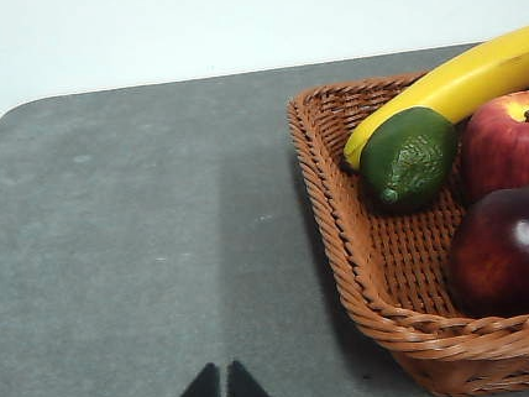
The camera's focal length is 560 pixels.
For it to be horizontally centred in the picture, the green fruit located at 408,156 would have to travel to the left.
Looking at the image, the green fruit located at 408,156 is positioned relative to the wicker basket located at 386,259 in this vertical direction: up.
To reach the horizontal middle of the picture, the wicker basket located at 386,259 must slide left.
